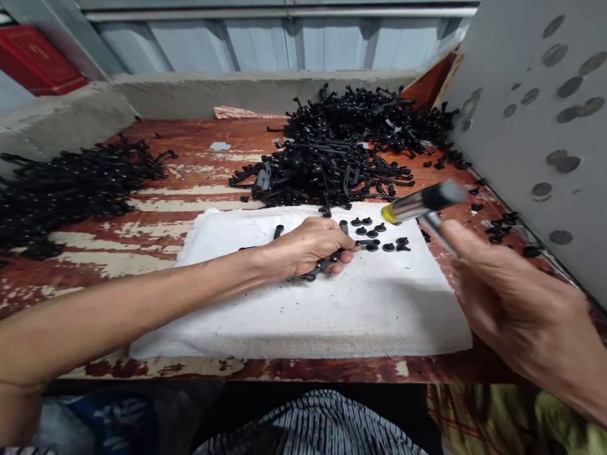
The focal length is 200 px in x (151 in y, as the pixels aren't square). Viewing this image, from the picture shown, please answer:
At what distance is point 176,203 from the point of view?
39.2 cm

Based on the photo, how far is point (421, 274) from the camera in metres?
0.23

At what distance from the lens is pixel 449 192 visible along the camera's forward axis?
12.0 cm

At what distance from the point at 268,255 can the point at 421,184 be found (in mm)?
365

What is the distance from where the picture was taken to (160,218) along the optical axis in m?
0.37

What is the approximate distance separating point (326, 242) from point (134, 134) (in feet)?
2.51

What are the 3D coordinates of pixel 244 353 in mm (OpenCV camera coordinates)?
(-58, 170, 203)

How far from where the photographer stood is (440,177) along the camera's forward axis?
0.39m

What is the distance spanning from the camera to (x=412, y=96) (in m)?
0.54

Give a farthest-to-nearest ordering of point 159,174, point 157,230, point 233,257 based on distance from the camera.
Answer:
1. point 159,174
2. point 157,230
3. point 233,257

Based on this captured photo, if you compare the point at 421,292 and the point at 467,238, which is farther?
the point at 421,292

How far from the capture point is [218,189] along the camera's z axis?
41.1 centimetres

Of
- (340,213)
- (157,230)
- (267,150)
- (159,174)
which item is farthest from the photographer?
(267,150)

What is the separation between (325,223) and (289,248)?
7.9cm

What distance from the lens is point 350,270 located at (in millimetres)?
244

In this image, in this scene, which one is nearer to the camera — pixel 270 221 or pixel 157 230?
pixel 270 221

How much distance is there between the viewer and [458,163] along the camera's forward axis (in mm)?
413

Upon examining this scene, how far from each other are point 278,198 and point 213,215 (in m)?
0.11

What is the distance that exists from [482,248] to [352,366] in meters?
0.19

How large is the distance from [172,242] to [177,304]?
0.21 meters

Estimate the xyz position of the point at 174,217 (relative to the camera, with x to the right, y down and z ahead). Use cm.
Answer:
(-22.4, -2.4, 36.5)

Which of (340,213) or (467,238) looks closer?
(467,238)

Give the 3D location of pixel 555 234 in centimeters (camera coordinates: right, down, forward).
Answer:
(34.8, 1.3, 24.3)
